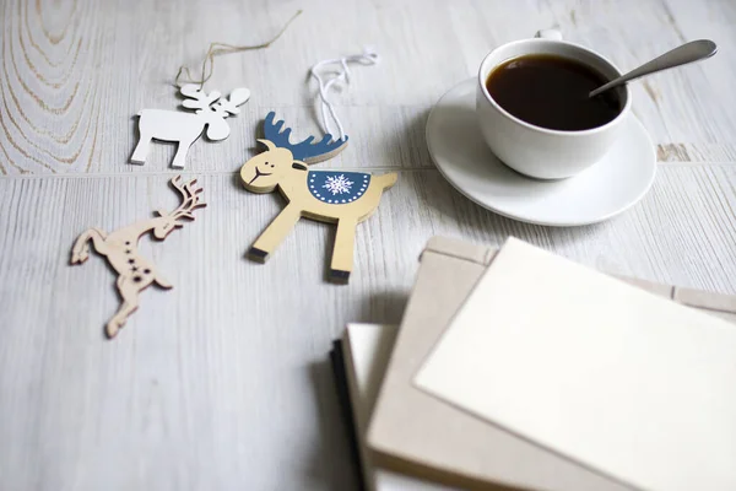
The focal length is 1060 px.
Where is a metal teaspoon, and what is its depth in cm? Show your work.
Location: (665, 63)
Opposite edges: (588, 95), (714, 43)
Size in the image = √((714 − 588)² + (95 − 43)²) = 136 px
Actual size ≈ 8.3 cm
Depth = focal length × actual size ÷ size in the image = 1060 × 8.3 ÷ 136 = 64.7 cm
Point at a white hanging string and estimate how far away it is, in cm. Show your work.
Location: (337, 77)
Opposite edges: (324, 129), (367, 47)
Size in the image = √((367 − 324)² + (129 − 47)²) = 93 px
Actual size ≈ 6.6 cm
Depth = focal length × actual size ÷ size in the image = 1060 × 6.6 ÷ 93 = 75.2 cm
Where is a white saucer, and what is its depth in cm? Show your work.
Location: (535, 193)
Opposite edges: (427, 144), (645, 193)
Size in the image = √((645 − 427)² + (193 − 144)²) = 223 px
Actual size ≈ 13.9 cm
Depth = focal length × actual size ÷ size in the image = 1060 × 13.9 ÷ 223 = 66.1 cm
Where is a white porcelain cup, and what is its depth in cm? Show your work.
Location: (539, 139)
Opposite edges: (506, 44), (577, 172)
Size in the image = √((577 − 506)² + (172 − 44)²) = 146 px
Actual size ≈ 8.7 cm
Depth = focal length × actual size ÷ size in the image = 1060 × 8.7 ÷ 146 = 63.2 cm
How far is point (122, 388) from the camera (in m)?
0.570
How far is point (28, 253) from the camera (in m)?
0.617
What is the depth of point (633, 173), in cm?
66.6
